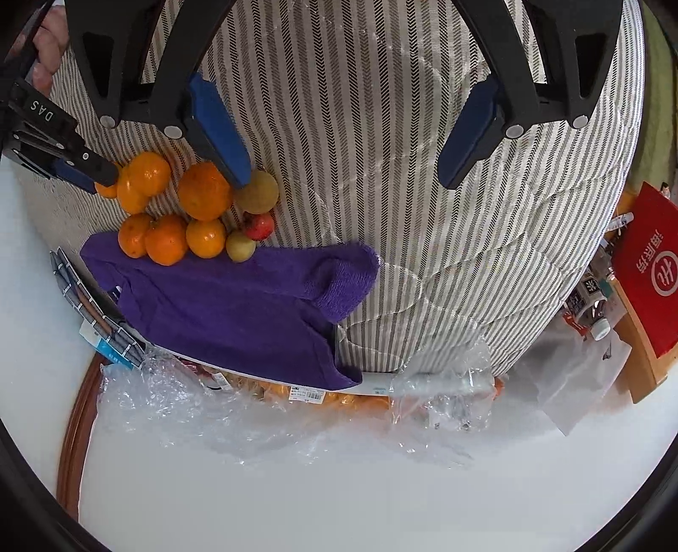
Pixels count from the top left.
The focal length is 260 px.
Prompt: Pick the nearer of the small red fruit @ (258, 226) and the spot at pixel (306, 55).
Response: spot at pixel (306, 55)

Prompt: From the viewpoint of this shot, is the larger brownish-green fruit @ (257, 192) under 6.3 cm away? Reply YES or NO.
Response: NO

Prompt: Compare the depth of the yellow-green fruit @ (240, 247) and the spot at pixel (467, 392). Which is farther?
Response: spot at pixel (467, 392)

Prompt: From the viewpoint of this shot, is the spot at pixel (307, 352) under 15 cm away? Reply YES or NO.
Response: NO

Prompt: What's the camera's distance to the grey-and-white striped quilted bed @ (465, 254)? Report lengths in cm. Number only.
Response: 18.5

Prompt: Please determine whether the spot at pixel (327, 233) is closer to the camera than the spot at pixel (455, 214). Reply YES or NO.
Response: NO

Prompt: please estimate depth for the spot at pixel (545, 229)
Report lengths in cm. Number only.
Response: 15.7

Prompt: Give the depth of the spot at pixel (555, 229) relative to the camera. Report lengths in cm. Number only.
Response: 15.5

